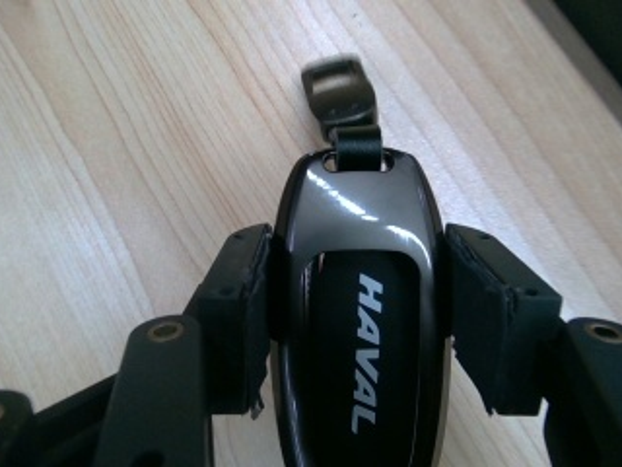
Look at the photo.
From the lens, the spot at pixel (80, 201) is about 16.0 centimeters away.
The distance from the camera to the glossy HAVAL car key fob at (358, 292) is 8.0 centimeters.
Between the spot at pixel (615, 283) and the spot at pixel (127, 257), the more distant from the lens is the spot at pixel (127, 257).
The spot at pixel (135, 263) is at a depth of 15.5 centimeters.
When the spot at pixel (2, 351) and the spot at pixel (578, 261) are compared by distance to the camera, the closer is the spot at pixel (578, 261).
The spot at pixel (599, 302) has a depth from the camera of 13.5 centimeters.
The segment joining the glossy HAVAL car key fob at (358, 292) and the spot at pixel (2, 351) has a length of 14.8 centimeters.
